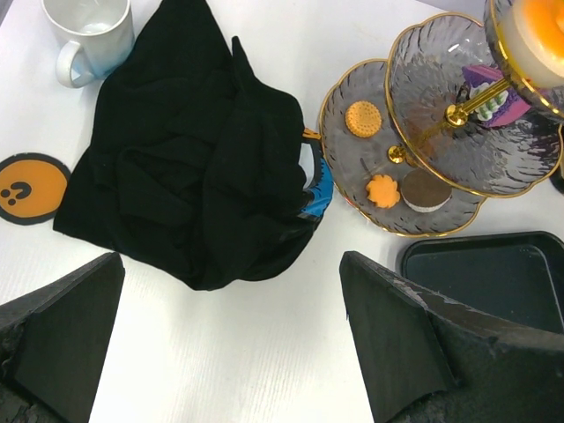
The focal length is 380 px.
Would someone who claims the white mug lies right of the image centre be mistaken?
yes

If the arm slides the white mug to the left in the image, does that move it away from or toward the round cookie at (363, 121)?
away from

